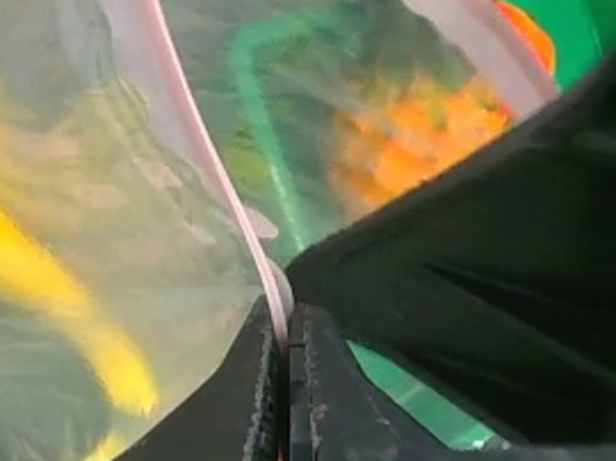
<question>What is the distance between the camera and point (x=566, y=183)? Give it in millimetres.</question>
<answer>142</answer>
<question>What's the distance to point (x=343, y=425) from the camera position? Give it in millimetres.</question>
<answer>92</answer>
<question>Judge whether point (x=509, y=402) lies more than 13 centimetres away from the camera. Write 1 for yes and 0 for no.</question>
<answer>1</answer>
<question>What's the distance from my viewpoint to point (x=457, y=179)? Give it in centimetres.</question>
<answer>16</answer>
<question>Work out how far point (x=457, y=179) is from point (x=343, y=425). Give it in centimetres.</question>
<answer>7</answer>
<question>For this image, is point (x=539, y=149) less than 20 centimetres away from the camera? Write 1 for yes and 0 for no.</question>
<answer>1</answer>
